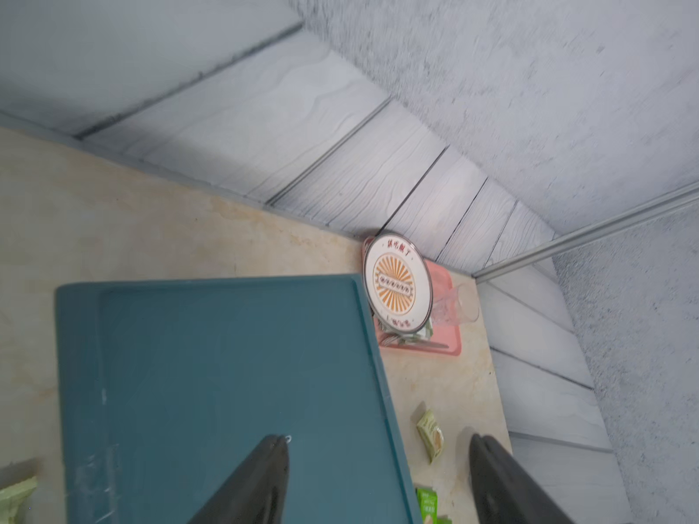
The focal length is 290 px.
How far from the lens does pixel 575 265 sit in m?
0.730

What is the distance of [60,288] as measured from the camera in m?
0.145

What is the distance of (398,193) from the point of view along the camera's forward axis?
1.763 feet

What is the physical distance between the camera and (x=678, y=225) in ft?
1.935

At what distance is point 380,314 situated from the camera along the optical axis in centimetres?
54.8

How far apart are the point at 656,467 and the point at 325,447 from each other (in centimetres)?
78.3

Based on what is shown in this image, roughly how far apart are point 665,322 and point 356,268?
66.9cm

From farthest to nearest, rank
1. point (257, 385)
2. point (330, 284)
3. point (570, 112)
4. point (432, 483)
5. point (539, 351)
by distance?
1. point (539, 351)
2. point (432, 483)
3. point (570, 112)
4. point (330, 284)
5. point (257, 385)

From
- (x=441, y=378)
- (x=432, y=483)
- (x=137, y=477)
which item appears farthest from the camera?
(x=441, y=378)

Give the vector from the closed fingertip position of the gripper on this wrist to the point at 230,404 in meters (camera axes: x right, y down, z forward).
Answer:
(-0.076, 0.025, 0.082)

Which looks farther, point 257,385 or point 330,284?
point 330,284

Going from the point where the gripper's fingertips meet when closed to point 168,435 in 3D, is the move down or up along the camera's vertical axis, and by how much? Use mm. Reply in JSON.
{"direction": "down", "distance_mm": 29}

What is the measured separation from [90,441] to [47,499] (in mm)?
218

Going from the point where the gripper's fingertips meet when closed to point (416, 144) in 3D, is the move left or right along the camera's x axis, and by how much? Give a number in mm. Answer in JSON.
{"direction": "right", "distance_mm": 99}

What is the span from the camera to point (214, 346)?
0.180 meters

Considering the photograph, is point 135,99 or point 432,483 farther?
point 432,483

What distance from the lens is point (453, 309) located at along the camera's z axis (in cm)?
62.0

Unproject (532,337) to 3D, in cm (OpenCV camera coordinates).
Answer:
(49.9, 19.3, 75.8)

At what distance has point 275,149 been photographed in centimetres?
42.2

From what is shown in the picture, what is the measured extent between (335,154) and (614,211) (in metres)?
0.678

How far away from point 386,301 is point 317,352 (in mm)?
373

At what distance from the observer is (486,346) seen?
809mm

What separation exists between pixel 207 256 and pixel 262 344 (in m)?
0.258

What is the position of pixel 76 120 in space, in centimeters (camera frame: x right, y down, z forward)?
(-30.0, -14.6, 35.1)

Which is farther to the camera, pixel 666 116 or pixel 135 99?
pixel 666 116

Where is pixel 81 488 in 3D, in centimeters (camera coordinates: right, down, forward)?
(-11.3, 9.0, 12.8)

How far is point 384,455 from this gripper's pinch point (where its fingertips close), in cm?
15.9
